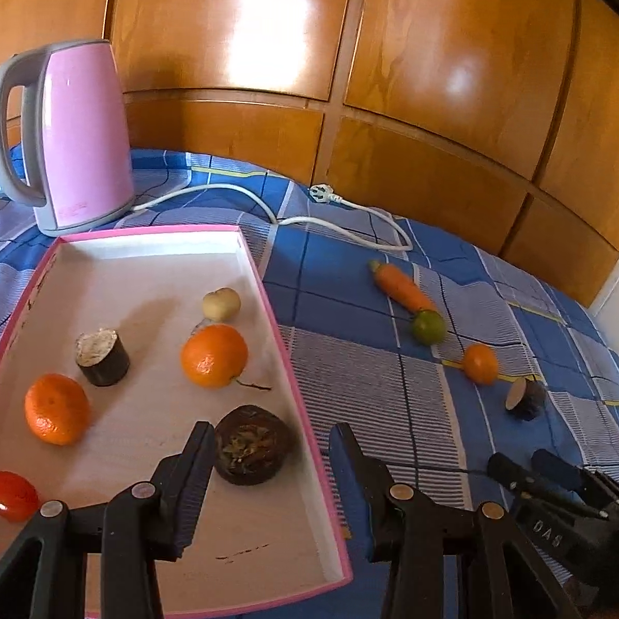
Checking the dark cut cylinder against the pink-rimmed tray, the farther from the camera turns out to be the pink-rimmed tray.
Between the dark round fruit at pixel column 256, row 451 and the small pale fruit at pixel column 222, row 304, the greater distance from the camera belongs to the small pale fruit.
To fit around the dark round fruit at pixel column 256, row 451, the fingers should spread 4.0 centimeters.
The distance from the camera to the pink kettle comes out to 24.2 centimeters.
